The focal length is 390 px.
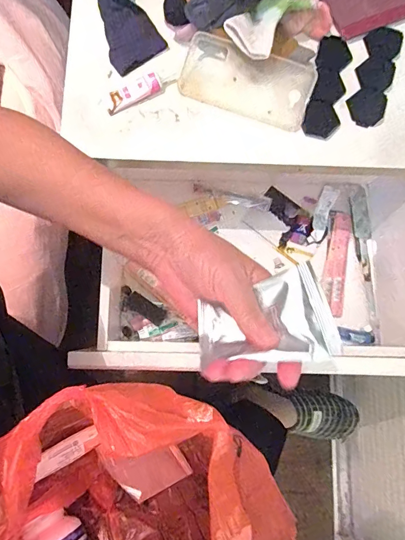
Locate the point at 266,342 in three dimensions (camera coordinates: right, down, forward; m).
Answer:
(0.045, 0.052, 0.280)

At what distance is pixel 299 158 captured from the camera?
51.0 centimetres

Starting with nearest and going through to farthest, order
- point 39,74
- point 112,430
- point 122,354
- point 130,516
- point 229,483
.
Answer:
1. point 112,430
2. point 229,483
3. point 130,516
4. point 122,354
5. point 39,74

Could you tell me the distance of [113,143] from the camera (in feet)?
1.62

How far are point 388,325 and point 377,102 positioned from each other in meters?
0.35

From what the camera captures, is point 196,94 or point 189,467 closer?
point 189,467

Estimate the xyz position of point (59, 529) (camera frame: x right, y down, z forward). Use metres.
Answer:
(-0.125, 0.227, 0.332)

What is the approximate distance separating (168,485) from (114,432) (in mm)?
186

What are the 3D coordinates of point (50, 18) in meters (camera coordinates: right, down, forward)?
(-0.259, -0.429, 0.635)

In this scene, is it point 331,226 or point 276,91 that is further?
point 331,226

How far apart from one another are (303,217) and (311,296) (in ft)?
1.41

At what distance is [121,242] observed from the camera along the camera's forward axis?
12.92 inches

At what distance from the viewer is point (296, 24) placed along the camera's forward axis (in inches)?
20.90

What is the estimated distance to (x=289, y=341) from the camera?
0.28 metres

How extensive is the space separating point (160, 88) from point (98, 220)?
10.58 inches

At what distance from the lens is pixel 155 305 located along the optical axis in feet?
2.08

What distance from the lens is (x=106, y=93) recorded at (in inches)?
19.44

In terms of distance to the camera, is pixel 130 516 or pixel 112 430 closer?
pixel 112 430

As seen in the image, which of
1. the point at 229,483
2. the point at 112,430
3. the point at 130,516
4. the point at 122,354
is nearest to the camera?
the point at 112,430

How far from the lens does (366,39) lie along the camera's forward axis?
0.54 metres

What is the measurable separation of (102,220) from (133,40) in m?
0.32

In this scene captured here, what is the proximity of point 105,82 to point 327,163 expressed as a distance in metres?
0.31

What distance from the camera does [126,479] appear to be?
379 mm
